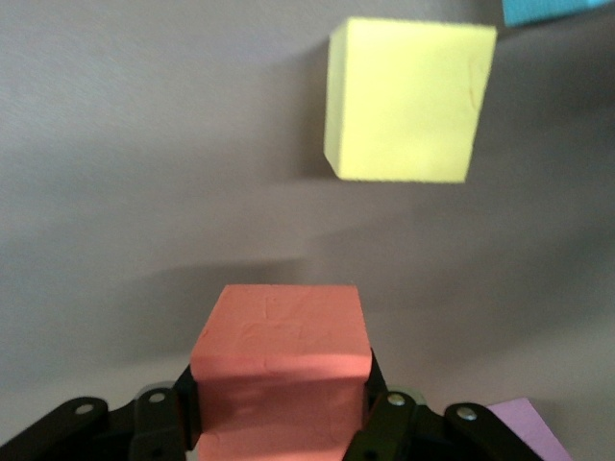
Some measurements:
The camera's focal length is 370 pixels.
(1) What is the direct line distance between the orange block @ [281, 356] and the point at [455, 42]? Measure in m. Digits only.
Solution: 0.137
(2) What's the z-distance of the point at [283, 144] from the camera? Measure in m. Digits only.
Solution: 0.214
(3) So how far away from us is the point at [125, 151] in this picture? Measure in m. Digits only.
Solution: 0.209
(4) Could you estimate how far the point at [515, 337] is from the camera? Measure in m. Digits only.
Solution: 0.280
